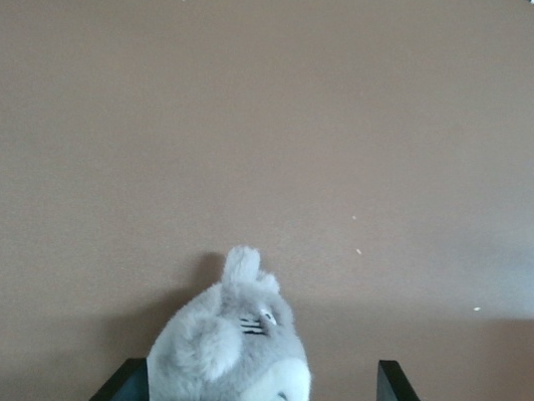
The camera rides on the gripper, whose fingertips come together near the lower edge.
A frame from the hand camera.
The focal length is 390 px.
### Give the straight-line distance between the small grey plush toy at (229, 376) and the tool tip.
About 18 millimeters from the small grey plush toy at (229, 376).

